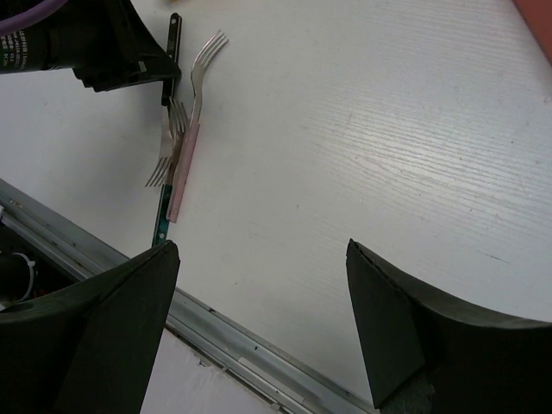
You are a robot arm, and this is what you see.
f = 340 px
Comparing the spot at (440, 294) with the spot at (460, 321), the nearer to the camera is the spot at (460, 321).
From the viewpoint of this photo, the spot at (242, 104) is 362 millimeters away.
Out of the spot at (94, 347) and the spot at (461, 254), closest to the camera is the spot at (94, 347).
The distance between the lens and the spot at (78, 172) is 453 millimeters.
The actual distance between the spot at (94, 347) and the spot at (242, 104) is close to 318 millimeters.
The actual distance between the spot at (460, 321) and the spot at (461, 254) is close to 236 millimeters.
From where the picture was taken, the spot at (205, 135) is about 377 millimeters away.
